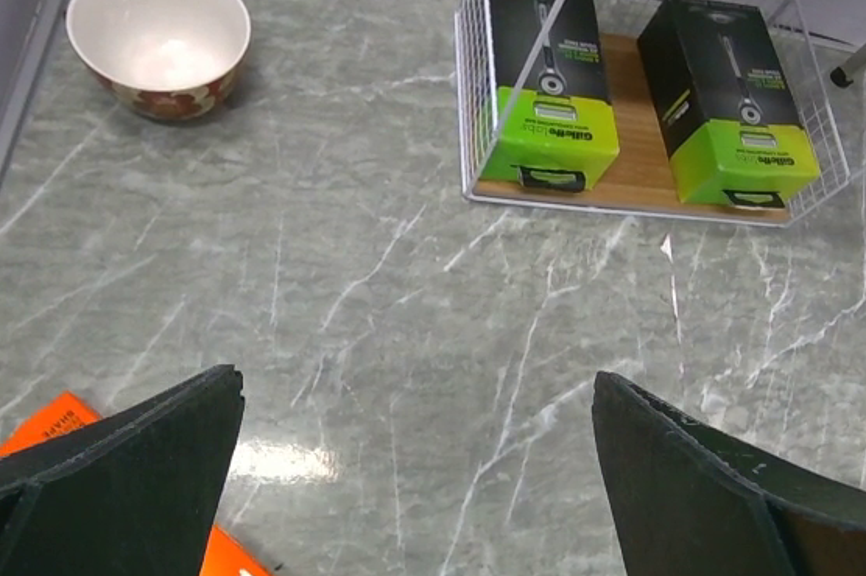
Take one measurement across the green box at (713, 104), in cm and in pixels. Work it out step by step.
Actual size: about 10.9 cm
Endpoints: (659, 119), (787, 85)
Size in pixels = sqrt((787 - 659)^2 + (119 - 85)^2) = 132 px
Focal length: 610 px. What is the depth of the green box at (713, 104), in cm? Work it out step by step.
Distance from the camera = focal length * actual size / size in pixels = 610 * 10.9 / 132 = 50.4 cm
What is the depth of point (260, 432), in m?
0.391
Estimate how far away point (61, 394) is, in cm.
37.4
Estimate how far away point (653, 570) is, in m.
0.108
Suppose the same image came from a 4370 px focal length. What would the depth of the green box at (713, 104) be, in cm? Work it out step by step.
Distance from the camera = focal length * actual size / size in pixels = 4370 * 10.9 / 132 = 360.9 cm
